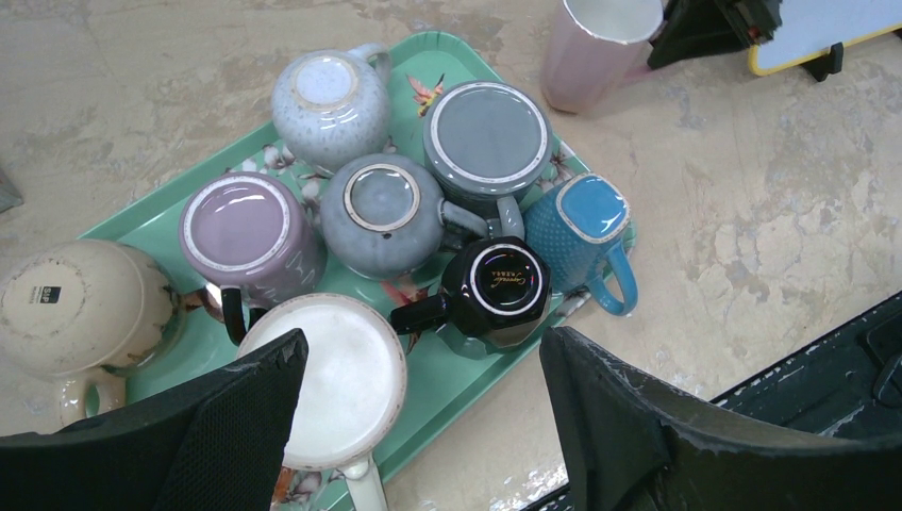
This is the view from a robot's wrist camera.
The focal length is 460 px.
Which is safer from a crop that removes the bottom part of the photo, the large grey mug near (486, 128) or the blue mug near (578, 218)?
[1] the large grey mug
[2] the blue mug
1
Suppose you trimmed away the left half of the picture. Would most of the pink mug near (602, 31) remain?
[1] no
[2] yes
2
